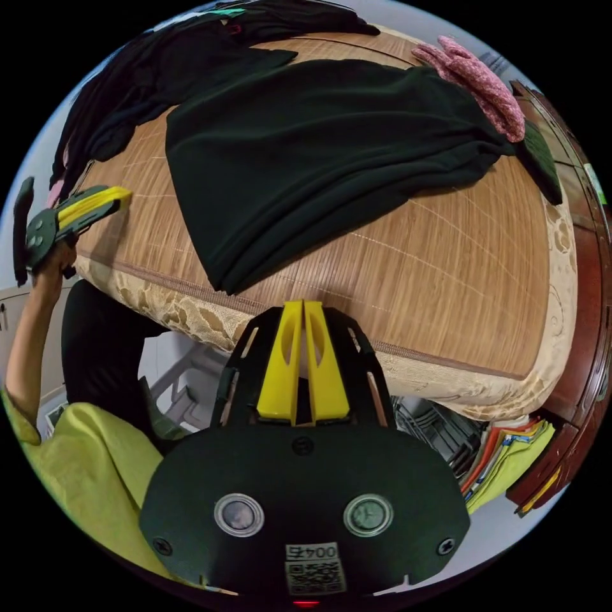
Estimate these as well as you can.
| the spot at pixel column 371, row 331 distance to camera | 0.195 meters |
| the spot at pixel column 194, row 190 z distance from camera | 0.163 meters |
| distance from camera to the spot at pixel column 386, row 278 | 0.187 meters |
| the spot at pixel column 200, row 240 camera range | 0.173 meters |
